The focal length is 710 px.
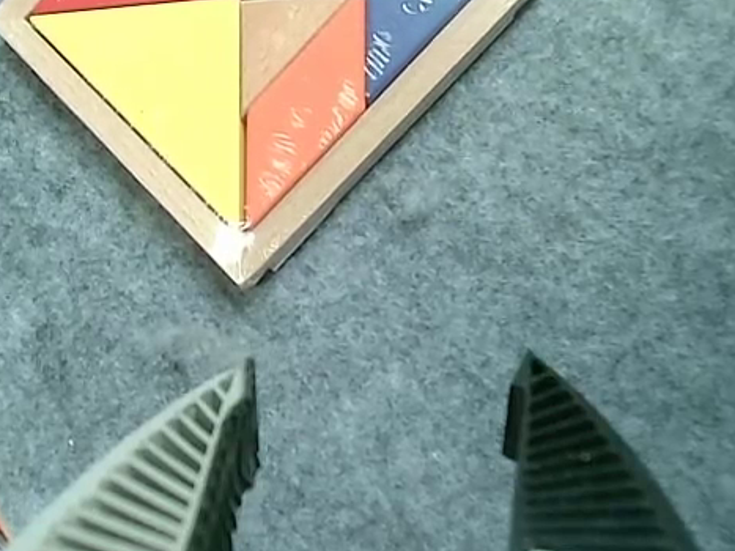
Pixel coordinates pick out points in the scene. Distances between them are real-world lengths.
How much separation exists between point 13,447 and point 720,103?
0.243 m

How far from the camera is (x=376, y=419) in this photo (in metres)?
0.217

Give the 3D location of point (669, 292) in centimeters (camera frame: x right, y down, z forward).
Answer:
(8.5, 0.5, 20.7)

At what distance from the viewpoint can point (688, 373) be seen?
0.205 m

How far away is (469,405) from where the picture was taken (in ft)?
0.699

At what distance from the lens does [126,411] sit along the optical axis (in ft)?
0.747

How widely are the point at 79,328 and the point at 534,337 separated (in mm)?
147

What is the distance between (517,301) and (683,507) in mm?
71

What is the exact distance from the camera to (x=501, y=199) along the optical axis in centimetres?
21.7

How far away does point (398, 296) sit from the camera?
0.219 meters

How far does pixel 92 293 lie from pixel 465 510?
0.138m

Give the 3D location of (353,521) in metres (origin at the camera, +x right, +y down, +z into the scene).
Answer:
(-0.004, 0.074, 0.215)

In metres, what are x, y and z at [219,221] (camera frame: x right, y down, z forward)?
(-0.047, -0.017, 0.222)

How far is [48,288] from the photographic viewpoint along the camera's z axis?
0.777 feet

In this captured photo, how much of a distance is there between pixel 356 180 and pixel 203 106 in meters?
0.055

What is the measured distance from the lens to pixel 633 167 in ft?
0.696

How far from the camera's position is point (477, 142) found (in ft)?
0.722

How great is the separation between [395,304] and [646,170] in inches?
3.21
